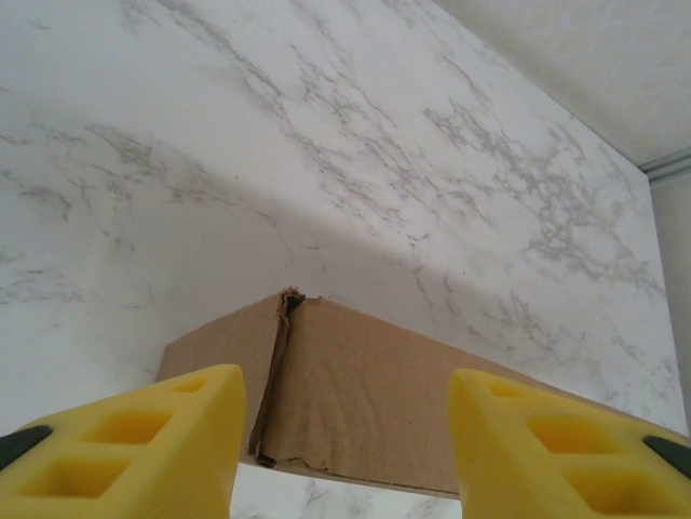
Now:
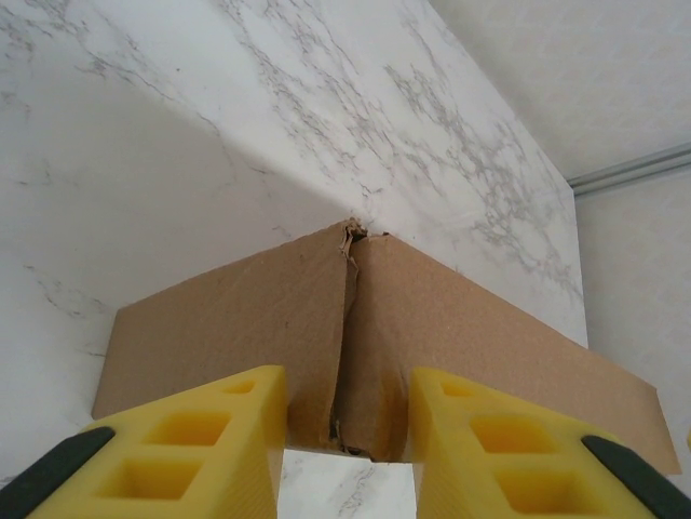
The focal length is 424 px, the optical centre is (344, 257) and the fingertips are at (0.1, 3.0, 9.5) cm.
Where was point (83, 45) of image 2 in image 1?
[164, 182]
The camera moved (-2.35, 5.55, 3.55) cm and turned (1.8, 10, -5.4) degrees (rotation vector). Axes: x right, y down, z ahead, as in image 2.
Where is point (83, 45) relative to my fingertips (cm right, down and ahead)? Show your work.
Match in image 1: (164, 182)
Lens distortion: small
Corrected for the turn = (164, 182) rotated by (-1.8, -10, 5.4) degrees = (79, 167)
Shift in y = 167 − 45 = 122 px
Pixels from centre = 167 − 257 = -90 px
Depth = (focal length × move down − pixels from centre × move ahead) / shift = (424 × 5.55 − (-90) × 3.55) / 122 = (2353.2 − (-319.5)) / 122 = 2672.7 / 122 = 21.9 cm
Right of the camera ≈ -13.6 cm
Down from the camera ≈ -11.1 cm
Offset = (right, down, depth) − fingertips = (-13.6, -11.1, 21.9) − (0.1, 3.0, 9.5) = (-13.7, -14.1, 12.4) cm
Between the fingers? no
